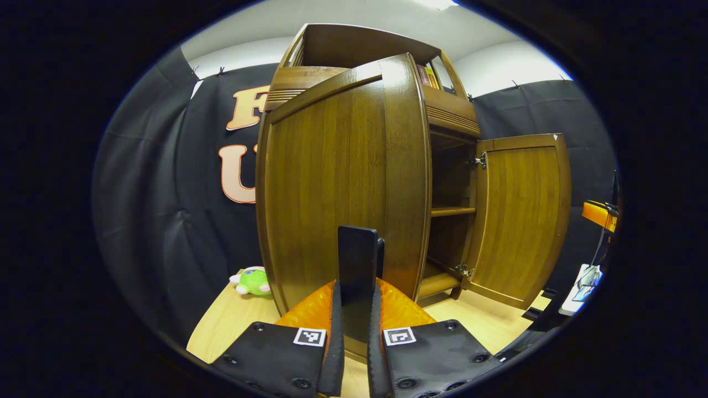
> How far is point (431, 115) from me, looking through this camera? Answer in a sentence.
Measured from the camera, point (431, 115) is 13.8 inches away.
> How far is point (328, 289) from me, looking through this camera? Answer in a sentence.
Measured from the camera, point (328, 289) is 4.7 inches away.
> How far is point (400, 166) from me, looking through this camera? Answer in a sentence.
Measured from the camera, point (400, 166) is 5.0 inches away.
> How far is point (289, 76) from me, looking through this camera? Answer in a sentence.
Measured from the camera, point (289, 76) is 10.8 inches away.
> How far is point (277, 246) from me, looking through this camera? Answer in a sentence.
Measured from the camera, point (277, 246) is 11.2 inches away.
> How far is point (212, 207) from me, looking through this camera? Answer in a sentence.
Measured from the camera, point (212, 207) is 26.8 inches away.
